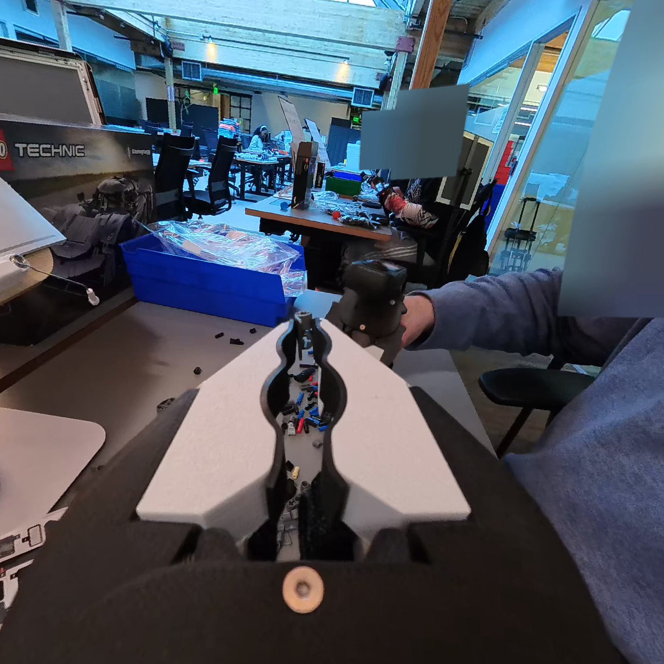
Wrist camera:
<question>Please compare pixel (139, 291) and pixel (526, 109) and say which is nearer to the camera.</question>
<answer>pixel (139, 291)</answer>
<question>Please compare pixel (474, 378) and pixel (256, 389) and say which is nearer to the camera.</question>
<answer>pixel (256, 389)</answer>
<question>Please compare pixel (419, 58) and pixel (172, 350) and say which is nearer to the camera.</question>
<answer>pixel (172, 350)</answer>
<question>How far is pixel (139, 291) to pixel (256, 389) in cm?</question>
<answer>60 cm</answer>
